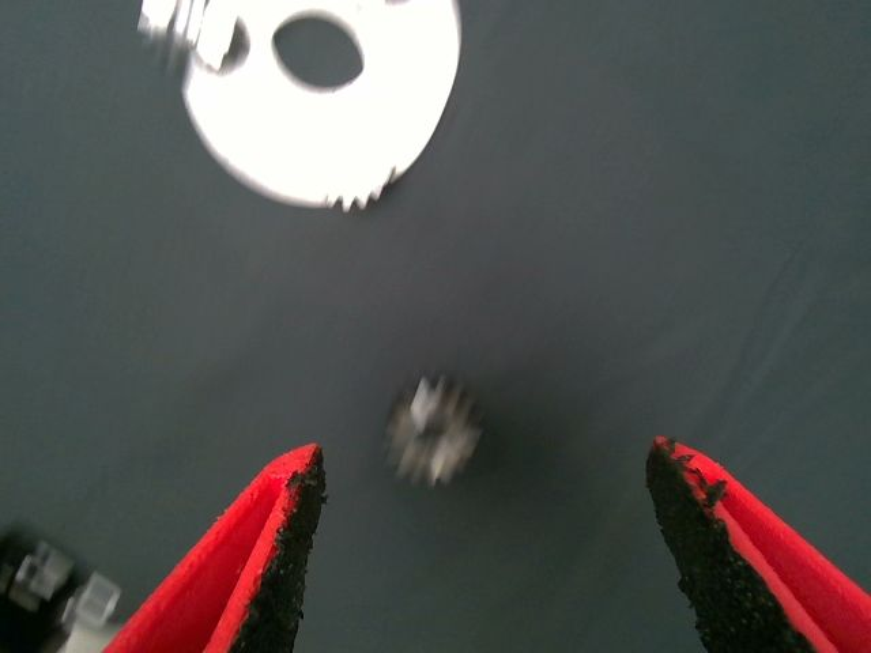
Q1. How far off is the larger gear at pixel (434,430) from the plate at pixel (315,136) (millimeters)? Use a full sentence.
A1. Taking depth into account, the plate at pixel (315,136) and the larger gear at pixel (434,430) are 170 mm apart.

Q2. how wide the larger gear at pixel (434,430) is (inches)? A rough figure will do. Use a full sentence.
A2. The breadth of the larger gear at pixel (434,430) is about 2 in.

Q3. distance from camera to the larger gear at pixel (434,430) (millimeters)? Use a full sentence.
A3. From where the picture was taken, the larger gear at pixel (434,430) is about 294 mm away.

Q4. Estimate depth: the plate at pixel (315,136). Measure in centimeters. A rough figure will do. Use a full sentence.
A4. The camera sees the plate at pixel (315,136) at a depth of 27 cm.

